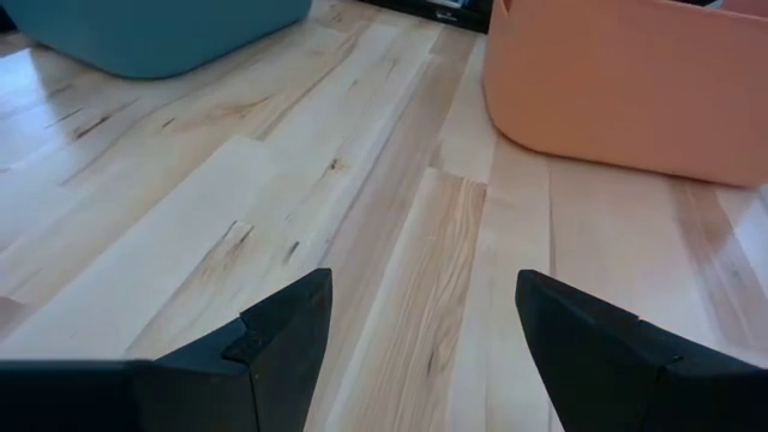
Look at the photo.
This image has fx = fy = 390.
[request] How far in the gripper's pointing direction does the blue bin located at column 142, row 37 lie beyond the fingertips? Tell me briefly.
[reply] The blue bin is 7.8 inches ahead.
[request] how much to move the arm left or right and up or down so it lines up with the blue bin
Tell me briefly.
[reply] The move is 7.2 inches left and 3.3 inches up.
